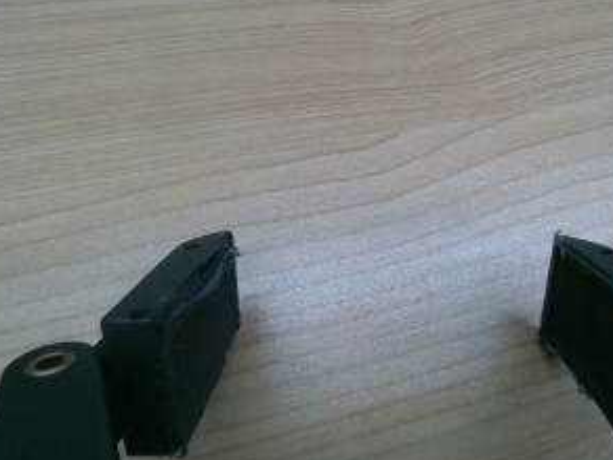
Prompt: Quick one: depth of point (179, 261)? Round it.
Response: 8 cm.

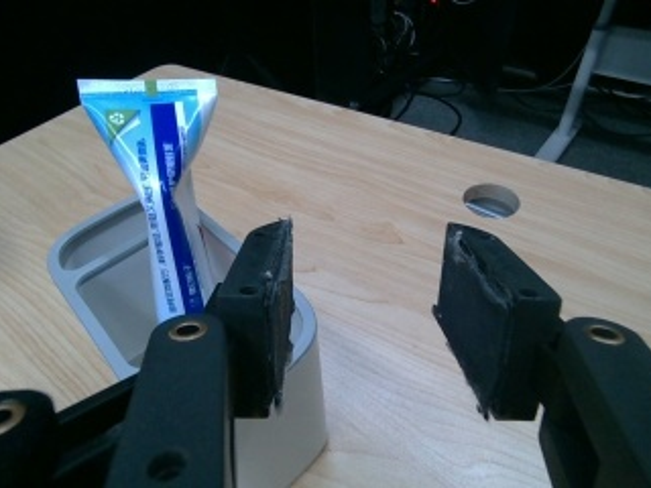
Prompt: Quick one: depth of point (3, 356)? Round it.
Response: 32 cm.

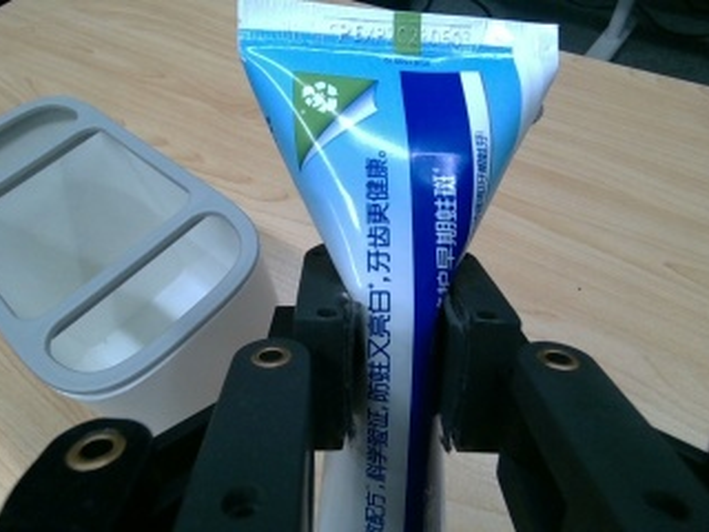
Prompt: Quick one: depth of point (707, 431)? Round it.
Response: 22 cm.

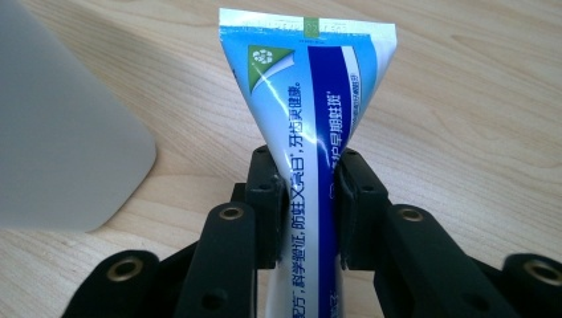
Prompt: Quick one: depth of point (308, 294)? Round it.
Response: 8 cm.

